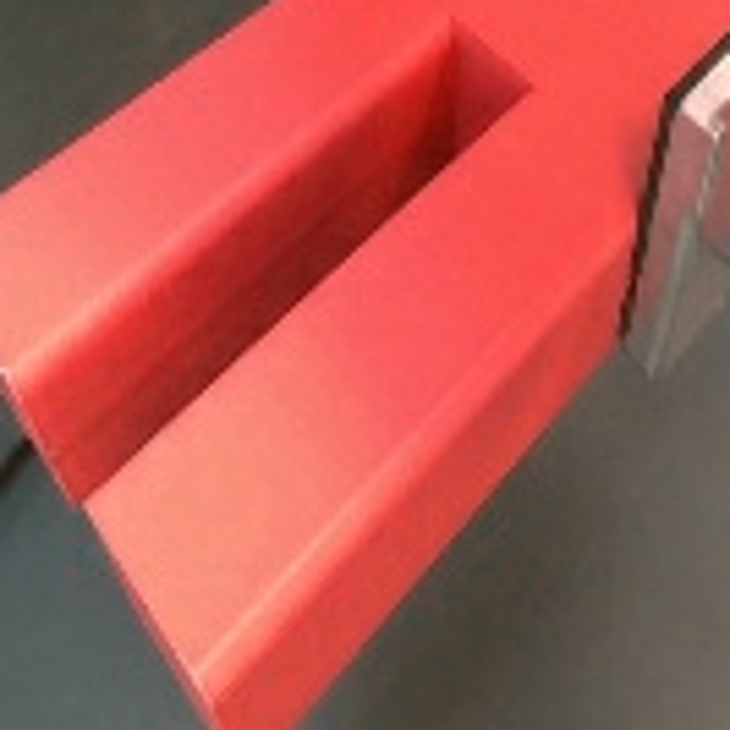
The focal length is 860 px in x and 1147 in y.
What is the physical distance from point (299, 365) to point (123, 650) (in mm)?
127

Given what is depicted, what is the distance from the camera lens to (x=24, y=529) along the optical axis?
0.773 ft

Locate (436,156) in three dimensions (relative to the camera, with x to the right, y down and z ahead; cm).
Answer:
(1.4, -3.0, 16.1)

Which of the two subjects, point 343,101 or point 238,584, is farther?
point 343,101

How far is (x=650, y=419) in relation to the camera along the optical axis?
9.29 inches

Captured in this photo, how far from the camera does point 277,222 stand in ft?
0.453

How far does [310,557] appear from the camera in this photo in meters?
0.104

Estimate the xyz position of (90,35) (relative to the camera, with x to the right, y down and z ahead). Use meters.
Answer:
(-0.077, -0.070, 0.249)

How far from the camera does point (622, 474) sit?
0.753ft

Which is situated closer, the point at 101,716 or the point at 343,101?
the point at 343,101

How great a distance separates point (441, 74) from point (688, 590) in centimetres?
12.5

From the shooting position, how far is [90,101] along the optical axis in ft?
0.818

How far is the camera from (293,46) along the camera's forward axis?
0.144 metres

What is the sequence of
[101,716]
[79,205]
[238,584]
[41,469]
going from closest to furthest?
[238,584]
[79,205]
[101,716]
[41,469]

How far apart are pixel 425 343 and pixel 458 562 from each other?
0.115 metres

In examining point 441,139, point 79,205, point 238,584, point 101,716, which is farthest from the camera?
point 101,716

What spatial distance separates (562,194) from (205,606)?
0.067 m

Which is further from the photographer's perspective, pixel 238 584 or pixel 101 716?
pixel 101 716

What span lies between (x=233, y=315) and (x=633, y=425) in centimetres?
13.7

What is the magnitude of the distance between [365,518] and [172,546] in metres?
0.023

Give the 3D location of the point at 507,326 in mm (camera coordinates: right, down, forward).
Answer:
(20, -4, 117)

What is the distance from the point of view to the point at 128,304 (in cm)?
12.4

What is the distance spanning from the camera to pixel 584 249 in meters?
0.123
